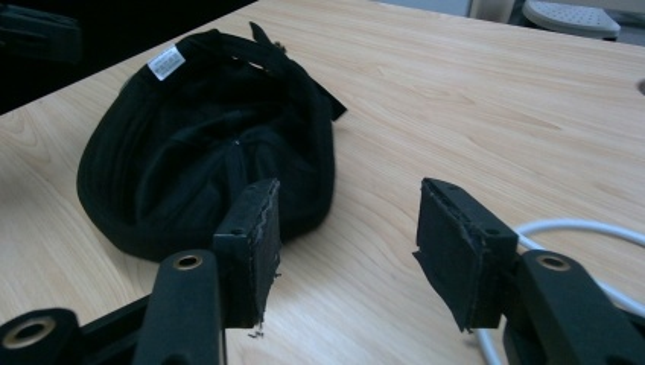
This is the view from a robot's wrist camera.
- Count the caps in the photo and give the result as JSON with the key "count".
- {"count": 1}
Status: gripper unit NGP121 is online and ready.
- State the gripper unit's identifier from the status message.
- NGP121
- what depth is the cap at 206,133 at
Report lengths in cm. Tell me briefly.
- Roughly 26.6 cm.
- Depth reading at the surface at 358,58? Report lengths in cm. Answer in a sentence.
- The camera is 38.4 cm from the surface at 358,58.
- Would you say the surface at 332,213 or the surface at 120,99 is farther from the camera? Answer in a sentence.
- The surface at 120,99 is deeper.
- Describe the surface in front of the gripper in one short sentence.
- It is a light tabletop with a wood-grain pattern.
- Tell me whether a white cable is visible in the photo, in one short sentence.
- Yes, a white cable is visible on the right.
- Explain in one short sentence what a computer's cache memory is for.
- Cache memory keeps frequently used data close to the processor so it can be reached faster.
